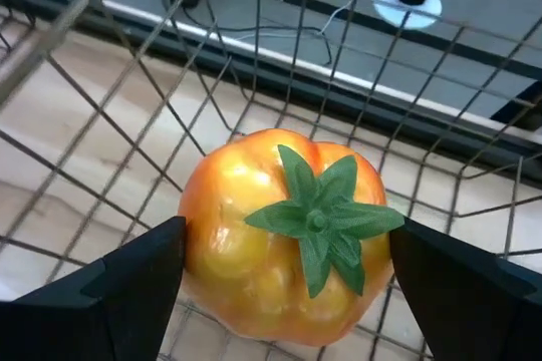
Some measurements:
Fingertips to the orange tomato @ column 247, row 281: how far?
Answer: 23 mm
